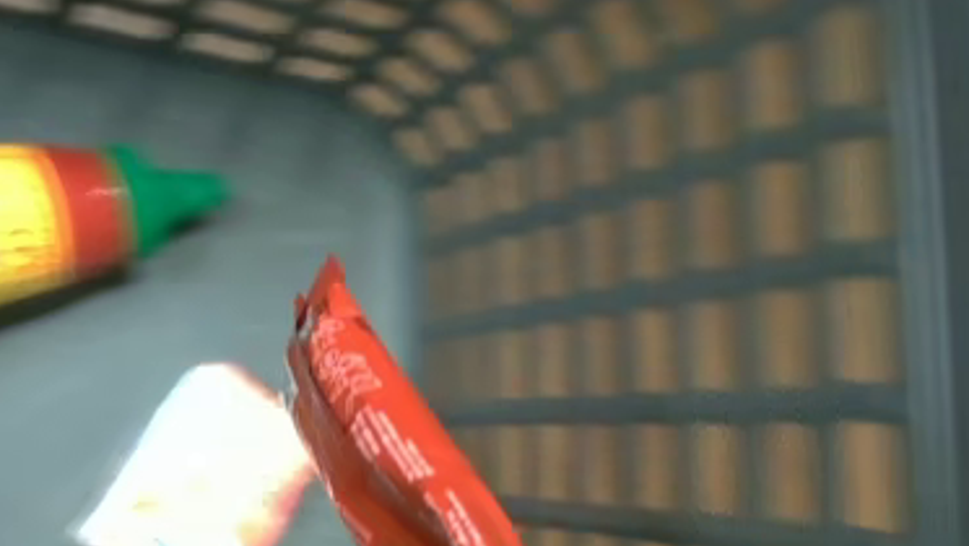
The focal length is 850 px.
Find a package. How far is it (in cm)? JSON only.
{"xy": [185, 526], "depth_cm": 30.4}
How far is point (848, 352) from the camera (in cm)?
20.3
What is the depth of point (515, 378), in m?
0.302
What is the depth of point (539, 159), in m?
0.289
